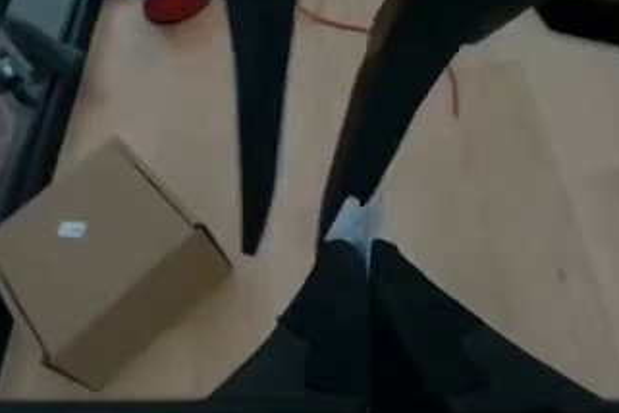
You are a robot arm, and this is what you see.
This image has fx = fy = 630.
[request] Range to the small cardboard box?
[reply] 33.4 centimetres
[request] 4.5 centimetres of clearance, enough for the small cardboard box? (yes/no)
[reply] no
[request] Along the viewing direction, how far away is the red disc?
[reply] 52.0 centimetres
